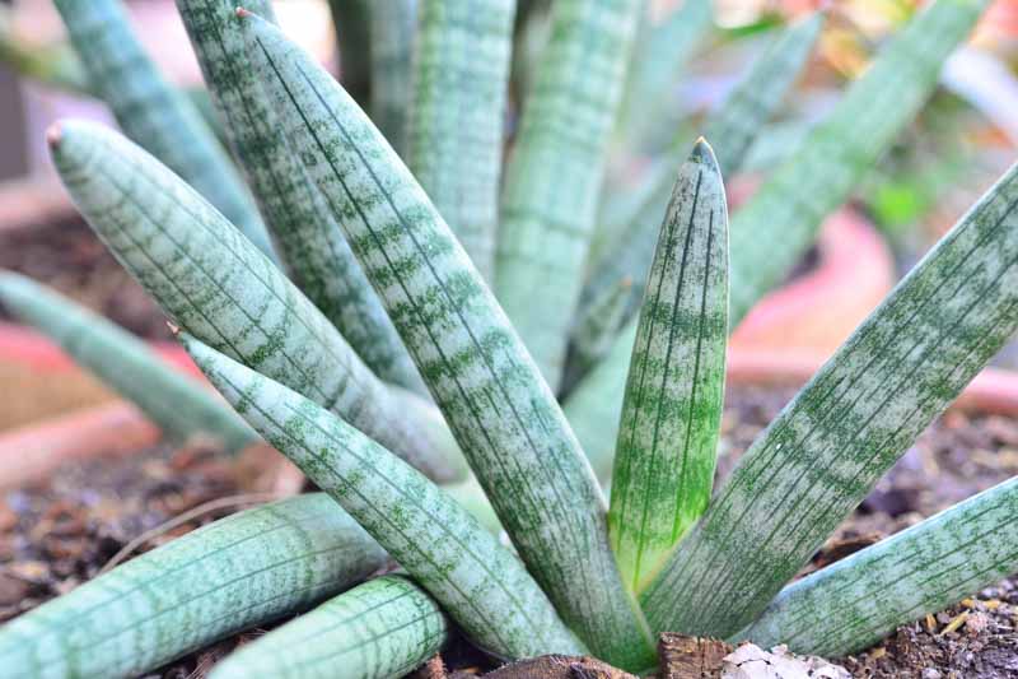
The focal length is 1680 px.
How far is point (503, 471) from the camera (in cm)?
40.7
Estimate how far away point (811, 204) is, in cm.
53.0
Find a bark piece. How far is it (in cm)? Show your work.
Location: (691, 656)
Edges: (658, 654), (727, 655)
Span in the image = sqrt((727 - 658)**2 + (655 - 654)**2) = 69 px
Real span ~ 1.7 cm
Depth = focal length * real span / span in the image = 1680 * 1.7 / 69 = 41.4 cm
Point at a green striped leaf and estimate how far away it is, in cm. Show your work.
Location: (463, 353)
Edges: (255, 17), (641, 664)
Span in the image = sqrt((641 - 255)**2 + (664 - 17)**2) = 753 px
Real span ~ 17.8 cm
Depth = focal length * real span / span in the image = 1680 * 17.8 / 753 = 39.7 cm
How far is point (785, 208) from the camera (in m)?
0.529
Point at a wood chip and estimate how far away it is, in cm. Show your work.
Location: (559, 669)
Edges: (485, 674), (636, 678)
Span in the image = sqrt((636 - 485)**2 + (678 - 674)**2) = 151 px
Real span ~ 3.6 cm
Depth = focal length * real span / span in the image = 1680 * 3.6 / 151 = 40.1 cm
